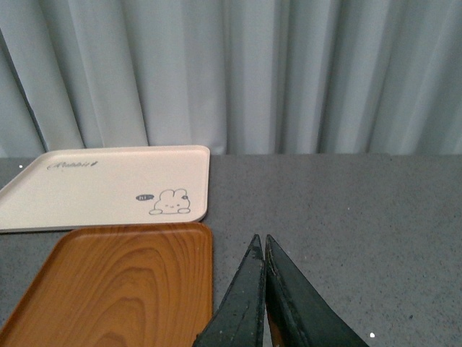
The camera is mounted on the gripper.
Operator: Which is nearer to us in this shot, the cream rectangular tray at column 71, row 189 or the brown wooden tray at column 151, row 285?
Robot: The brown wooden tray.
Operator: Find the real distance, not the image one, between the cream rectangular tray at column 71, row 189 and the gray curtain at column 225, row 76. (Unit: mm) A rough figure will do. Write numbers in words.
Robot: Three hundred seventy-two millimetres.
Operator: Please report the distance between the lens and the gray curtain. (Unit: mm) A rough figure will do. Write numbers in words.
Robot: Five hundred eighty millimetres.
